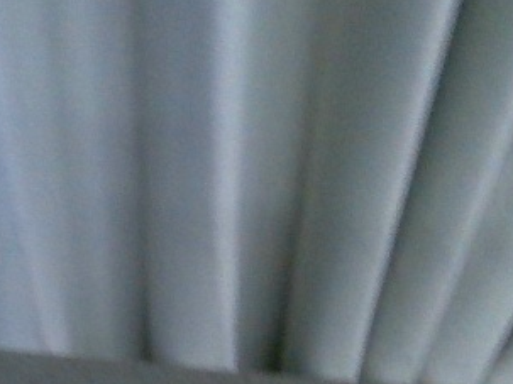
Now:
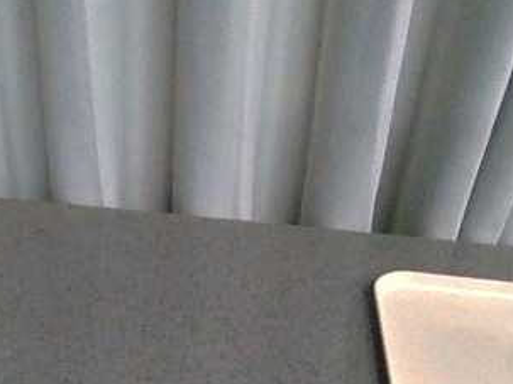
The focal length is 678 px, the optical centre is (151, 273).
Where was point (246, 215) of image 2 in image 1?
[62, 344]
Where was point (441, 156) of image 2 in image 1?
[322, 271]
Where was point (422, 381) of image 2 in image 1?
out of view
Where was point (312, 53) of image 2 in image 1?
[121, 122]
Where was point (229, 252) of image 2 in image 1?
out of view
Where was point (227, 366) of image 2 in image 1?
out of view
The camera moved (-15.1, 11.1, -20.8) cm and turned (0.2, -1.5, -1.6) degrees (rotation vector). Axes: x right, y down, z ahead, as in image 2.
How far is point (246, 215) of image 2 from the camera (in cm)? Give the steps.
Match in image 1: (62, 344)
Lens distortion: small
With the camera's turn undone = (62, 344) rotated by (-0.2, 1.5, 1.6) degrees = (78, 344)
Shift in x = 78 − 246 = -168 px
Pixels from centre = 78 − 151 = -73 px
Depth = (focal length × move right − pixels from centre × move ahead) ÷ shift = (678 × (-15.1) − (-73) × (-20.8)) ÷ (-168) = (-10237.8 − 1518.4) ÷ (-168) = -11756.2 ÷ (-168) = 70.0 cm
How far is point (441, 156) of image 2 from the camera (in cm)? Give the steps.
Match in image 1: (322, 271)
Lens distortion: small
With the camera's turn undone = (322, 271) rotated by (-0.2, 1.5, 1.6) degrees = (341, 278)
Shift in y = 278 − 156 = 122 px
Pixels from centre = 278 − 273 = 5 px
Depth = (focal length × move down − pixels from centre × move ahead) ÷ shift = (678 × 11.1 − 5 × (-20.8)) ÷ 122 = (7525.8 − (-104)) ÷ 122 = 7629.8 ÷ 122 = 62.5 cm
